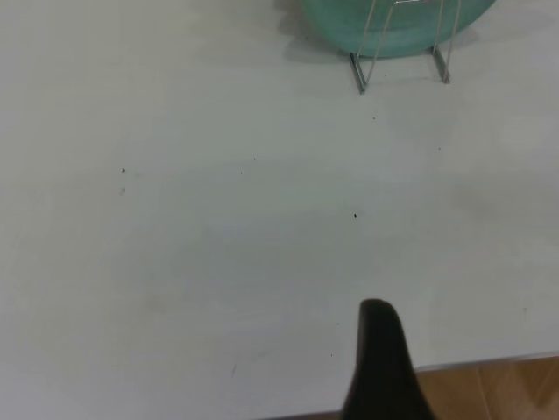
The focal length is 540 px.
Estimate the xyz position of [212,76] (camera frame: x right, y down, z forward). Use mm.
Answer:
(-62, -124, 504)

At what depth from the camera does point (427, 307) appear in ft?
1.305

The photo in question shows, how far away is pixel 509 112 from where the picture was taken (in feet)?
1.611

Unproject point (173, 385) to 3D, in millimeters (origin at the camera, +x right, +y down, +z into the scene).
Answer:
(-72, 121, 371)

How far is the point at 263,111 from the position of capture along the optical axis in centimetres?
48.6

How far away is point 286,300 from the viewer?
401mm

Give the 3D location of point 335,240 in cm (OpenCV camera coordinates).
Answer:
(4.4, 2.4, 42.5)

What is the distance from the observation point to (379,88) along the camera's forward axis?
501 millimetres

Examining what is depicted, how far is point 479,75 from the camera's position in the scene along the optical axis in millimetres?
511

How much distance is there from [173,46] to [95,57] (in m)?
0.074

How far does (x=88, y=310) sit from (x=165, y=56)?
9.91 inches

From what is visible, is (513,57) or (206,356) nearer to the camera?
(206,356)

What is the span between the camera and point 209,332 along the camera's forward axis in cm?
38.8

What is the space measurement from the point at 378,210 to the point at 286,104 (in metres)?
0.132

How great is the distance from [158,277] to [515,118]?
1.124ft

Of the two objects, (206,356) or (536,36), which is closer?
(206,356)

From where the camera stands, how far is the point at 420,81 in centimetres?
50.7

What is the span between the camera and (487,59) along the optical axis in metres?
0.522

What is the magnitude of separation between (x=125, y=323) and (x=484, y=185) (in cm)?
30.8

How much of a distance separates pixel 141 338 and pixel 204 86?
0.237 m
